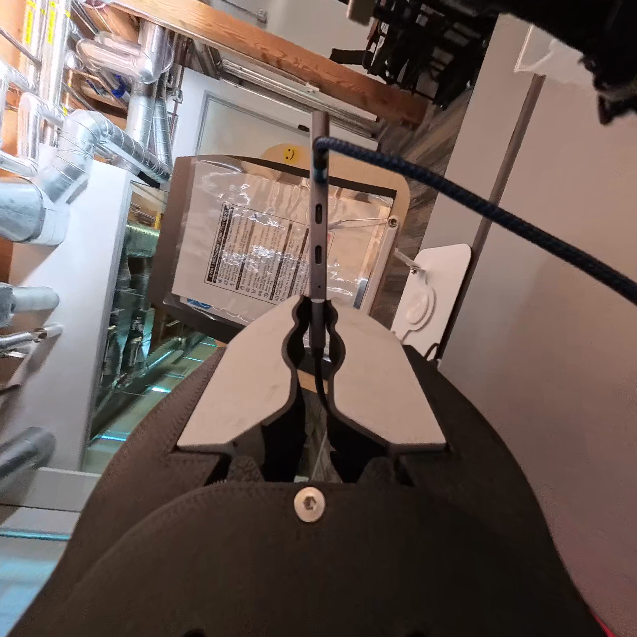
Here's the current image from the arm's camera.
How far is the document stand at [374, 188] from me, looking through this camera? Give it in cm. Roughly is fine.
37 cm
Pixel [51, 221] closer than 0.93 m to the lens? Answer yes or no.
no
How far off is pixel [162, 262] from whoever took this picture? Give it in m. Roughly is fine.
0.51 m
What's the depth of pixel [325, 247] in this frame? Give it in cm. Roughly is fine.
12 cm
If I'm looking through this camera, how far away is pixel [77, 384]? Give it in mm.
2526 mm
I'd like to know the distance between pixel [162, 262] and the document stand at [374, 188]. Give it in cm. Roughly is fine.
41 cm
